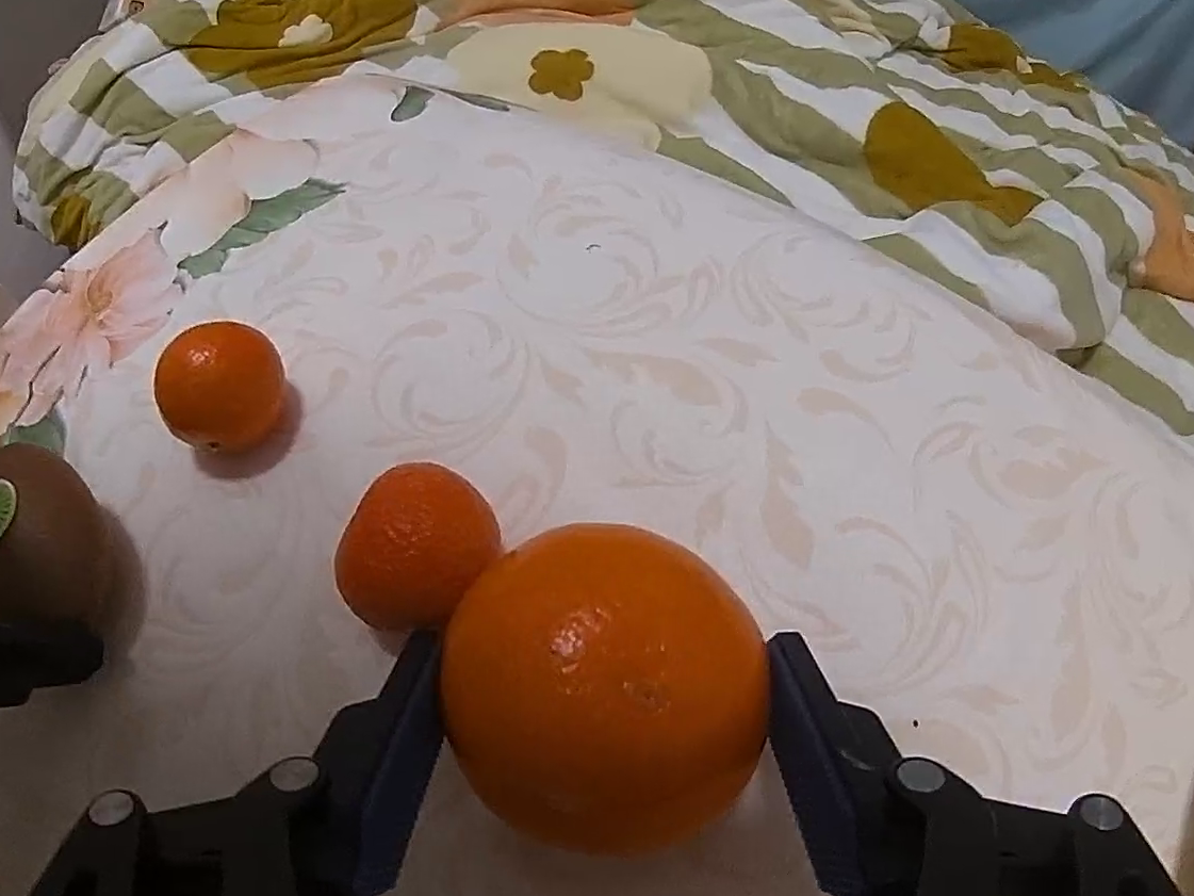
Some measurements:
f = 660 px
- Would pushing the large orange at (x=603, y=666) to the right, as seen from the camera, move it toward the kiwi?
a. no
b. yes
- a
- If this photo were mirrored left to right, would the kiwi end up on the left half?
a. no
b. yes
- a
